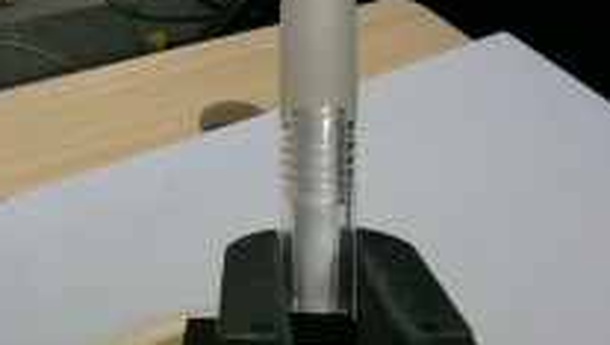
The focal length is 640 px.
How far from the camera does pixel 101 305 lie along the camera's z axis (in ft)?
0.823

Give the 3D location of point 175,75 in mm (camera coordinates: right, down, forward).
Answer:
(-84, -62, 416)

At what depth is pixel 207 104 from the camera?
401mm

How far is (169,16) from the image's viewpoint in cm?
173.5

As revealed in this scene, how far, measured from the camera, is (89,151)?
34.4cm

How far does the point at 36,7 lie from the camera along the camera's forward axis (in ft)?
5.410

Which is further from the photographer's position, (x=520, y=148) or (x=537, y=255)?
(x=520, y=148)

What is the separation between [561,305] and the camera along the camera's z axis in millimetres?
315

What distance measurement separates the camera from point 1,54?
1474mm

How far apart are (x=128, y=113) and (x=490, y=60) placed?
260 mm

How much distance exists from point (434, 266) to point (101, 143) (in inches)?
7.50

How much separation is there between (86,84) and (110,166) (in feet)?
0.322

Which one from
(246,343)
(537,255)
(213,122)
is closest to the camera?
(246,343)

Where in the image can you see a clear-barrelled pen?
(316, 151)

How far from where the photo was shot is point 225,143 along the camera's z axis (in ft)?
1.132

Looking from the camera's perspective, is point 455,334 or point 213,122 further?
point 213,122

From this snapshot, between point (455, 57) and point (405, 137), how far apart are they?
0.366 ft

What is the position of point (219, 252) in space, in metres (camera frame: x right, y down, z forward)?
(-0.039, 0.036, 0.288)
